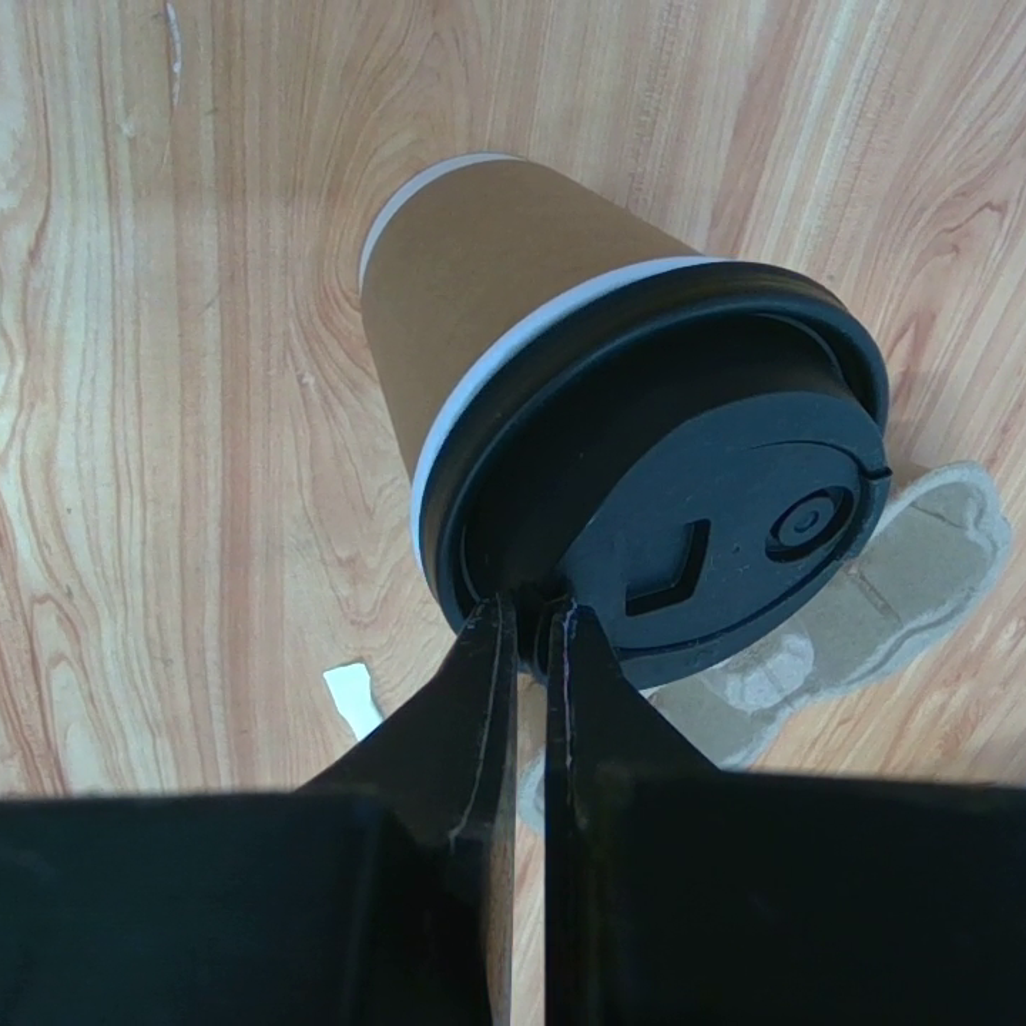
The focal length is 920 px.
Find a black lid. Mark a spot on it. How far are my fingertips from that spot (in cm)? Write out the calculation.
Where the fingertips would meet: at (524, 615), depth ~ 14.9 cm
Black lid: at (657, 486), depth ~ 13.8 cm
Ahead = object depth - fingertip depth = 13.8 - 14.9 = -1.1 cm
Right of the fingertips ~ 2.0 cm
Down from the fingertips ~ -2.1 cm
Straight-line distance = sqrt(ahead**2 + right**2 + down**2) = sqrt((-1.1)**2 + 2.0**2 + (-2.1)**2) = 3.1 cm
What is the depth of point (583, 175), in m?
0.236
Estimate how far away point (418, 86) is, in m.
0.205
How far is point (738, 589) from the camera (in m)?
0.167
